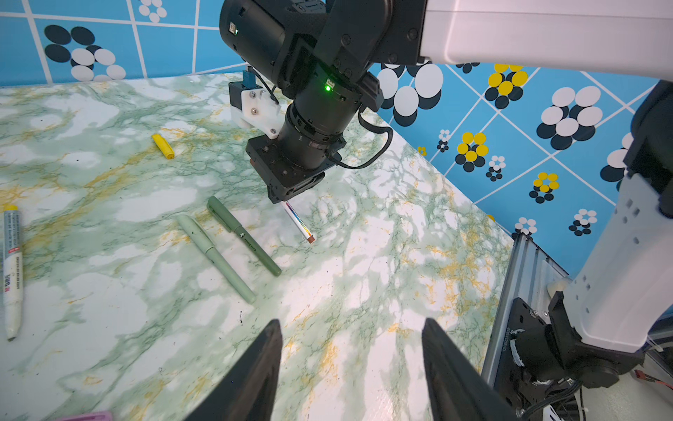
Q: Do you agree or disagree: the gripper isn't to the right of the yellow cap located at (160, 141) in the wrist camera image.
A: disagree
Q: Measuring in pixels up from the bottom edge of the photo, is the yellow cap located at (160, 141) at a greater height than the dark green pen located at (221, 212)?
A: yes
Q: If a scanner read this picture from top to bottom, which of the dark green pen located at (221, 212) or the yellow cap located at (160, 141) would get scanned first?
A: the yellow cap
Q: Which of the gripper's sides, left or right, faces away from the pale green pen located at (190, 225) from the wrist camera's view?
A: right
Q: Pushing it away from the image centre, which direction does the yellow cap located at (160, 141) go: right or left?
A: left
